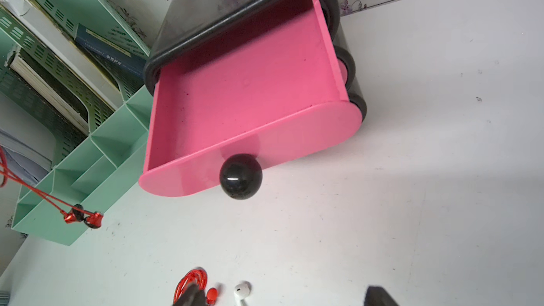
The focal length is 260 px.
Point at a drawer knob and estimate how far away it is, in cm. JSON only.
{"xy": [240, 176], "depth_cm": 18.1}
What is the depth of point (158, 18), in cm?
62.7
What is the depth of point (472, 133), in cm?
26.6
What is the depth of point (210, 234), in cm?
34.6
